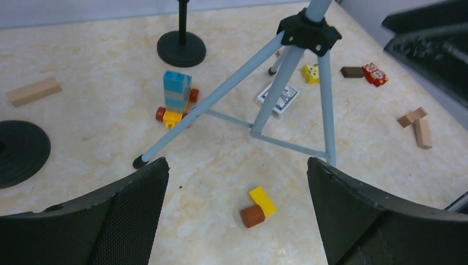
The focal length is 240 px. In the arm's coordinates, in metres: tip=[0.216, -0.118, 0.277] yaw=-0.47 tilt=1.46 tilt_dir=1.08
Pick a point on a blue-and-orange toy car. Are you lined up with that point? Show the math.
Blue-and-orange toy car: pixel (181, 95)
Spot straight below the gripper: (204, 239)
Gap right in the picture: about -0.061 m
Gap up in the picture: about 0.204 m
Picture right, in the arm's axes = (cos(yaw), sin(yaw)) = (cos(-0.47), sin(-0.47)) = (0.892, -0.453)
Picture up, in the arm's axes = (-sin(yaw), cos(yaw)) = (0.453, 0.892)
Move = gap right * picture right + gap up * picture up = -0.061 * (0.892, -0.453) + 0.204 * (0.453, 0.892) = (0.038, 0.210) m
Goal = tip + move = (0.216, -0.118) + (0.038, 0.210) = (0.254, 0.092) m
Distance to move = sqrt(0.038^2 + 0.210^2) = 0.213 m
Lined up (within 0.02 m)? 0.213 >= 0.02, so no
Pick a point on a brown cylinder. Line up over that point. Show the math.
Brown cylinder: pixel (252, 215)
Spot straight below the gripper: (204, 239)
Gap right in the picture: about 0.071 m
Gap up in the picture: about 0.033 m
Picture right, in the arm's axes = (cos(yaw), sin(yaw)) = (cos(-0.47), sin(-0.47)) = (0.892, -0.453)
Picture up, in the arm's axes = (-sin(yaw), cos(yaw)) = (0.453, 0.892)
Move = gap right * picture right + gap up * picture up = 0.071 * (0.892, -0.453) + 0.033 * (0.453, 0.892) = (0.078, -0.003) m
Goal = tip + move = (0.216, -0.118) + (0.078, -0.003) = (0.294, -0.121) m
Distance to move = sqrt(0.078^2 + (-0.003)^2) = 0.078 m
Already lined up (within 0.02 m)? 0.078 >= 0.02, so no
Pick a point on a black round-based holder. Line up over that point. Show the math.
Black round-based holder: pixel (25, 143)
Spot straight below the gripper: (204, 239)
Gap right in the picture: about -0.288 m
Gap up in the picture: about 0.122 m
Picture right, in the arm's axes = (cos(yaw), sin(yaw)) = (cos(-0.47), sin(-0.47)) = (0.892, -0.453)
Picture up, in the arm's axes = (-sin(yaw), cos(yaw)) = (0.453, 0.892)
Move = gap right * picture right + gap up * picture up = -0.288 * (0.892, -0.453) + 0.122 * (0.453, 0.892) = (-0.202, 0.239) m
Goal = tip + move = (0.216, -0.118) + (-0.202, 0.239) = (0.014, 0.121) m
Distance to move = sqrt((-0.202)^2 + 0.239^2) = 0.313 m
Already lined up (within 0.02 m)? 0.313 >= 0.02, so no
